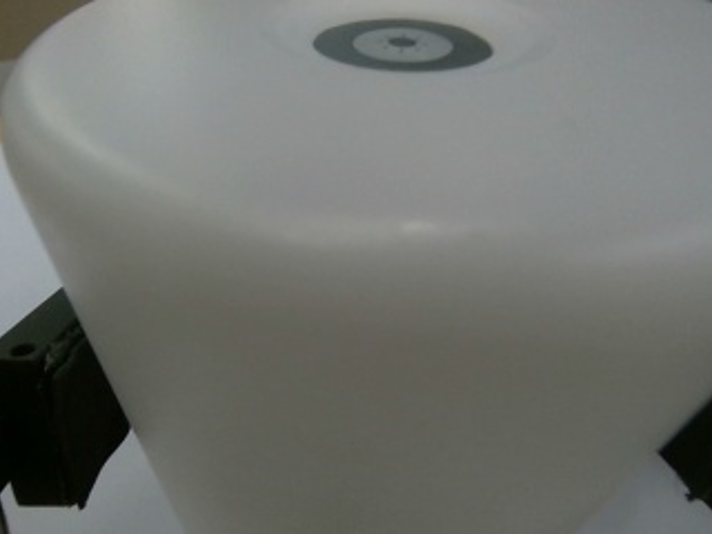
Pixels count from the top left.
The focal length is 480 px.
estimated 3D distance, the spot at pixel (56, 461) to the spot at pixel (27, 25) (meters) ... 1.680
depth to the spot at pixel (506, 495) (meters) ... 0.061
the spot at pixel (61, 501) depth (from camera) (meters) ... 0.072
the spot at pixel (172, 350) depth (from camera) (meters) ... 0.051
the spot at pixel (72, 426) distance to camera (meters) ... 0.069
the spot at pixel (27, 25) distance from viewpoint (meters) ... 1.294
range the spot at pixel (172, 350) to the spot at pixel (61, 501) (meters) ... 0.043
